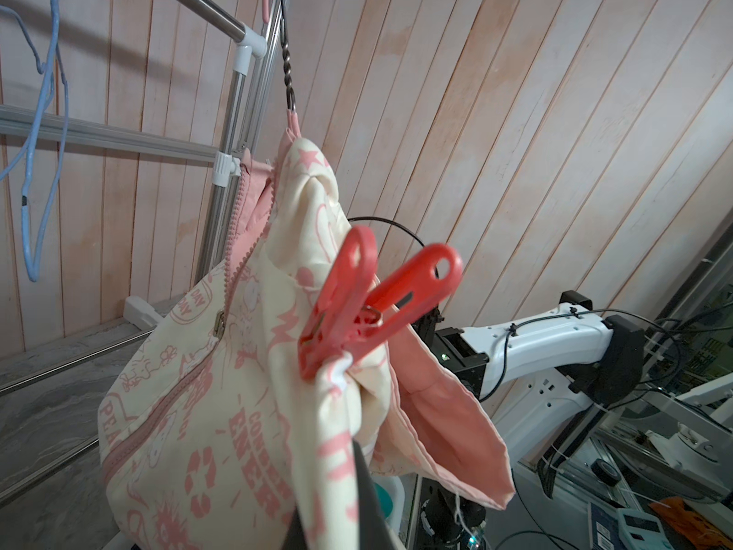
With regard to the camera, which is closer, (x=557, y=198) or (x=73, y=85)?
(x=73, y=85)

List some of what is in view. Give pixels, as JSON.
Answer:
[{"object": "red clothespin", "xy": [362, 305]}]

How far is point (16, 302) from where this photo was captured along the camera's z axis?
468 mm

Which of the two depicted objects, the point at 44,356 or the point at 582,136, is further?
the point at 582,136

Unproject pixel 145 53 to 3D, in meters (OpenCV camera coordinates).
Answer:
(-0.396, -0.371, 0.519)

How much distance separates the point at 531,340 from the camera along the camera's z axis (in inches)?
14.92

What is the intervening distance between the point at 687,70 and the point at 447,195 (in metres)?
0.424

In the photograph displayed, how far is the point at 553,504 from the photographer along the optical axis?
712mm

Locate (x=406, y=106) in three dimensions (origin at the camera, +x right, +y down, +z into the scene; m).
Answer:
(0.088, -0.363, 0.730)

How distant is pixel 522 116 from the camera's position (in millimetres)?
680

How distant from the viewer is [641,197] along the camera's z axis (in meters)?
0.650

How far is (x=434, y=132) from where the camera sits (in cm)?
72.7

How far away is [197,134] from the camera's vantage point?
0.686 metres

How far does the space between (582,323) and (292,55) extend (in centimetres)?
80.1

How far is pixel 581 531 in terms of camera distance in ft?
2.222

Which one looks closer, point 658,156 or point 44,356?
point 44,356

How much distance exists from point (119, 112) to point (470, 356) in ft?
2.235

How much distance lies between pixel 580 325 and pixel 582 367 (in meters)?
0.066
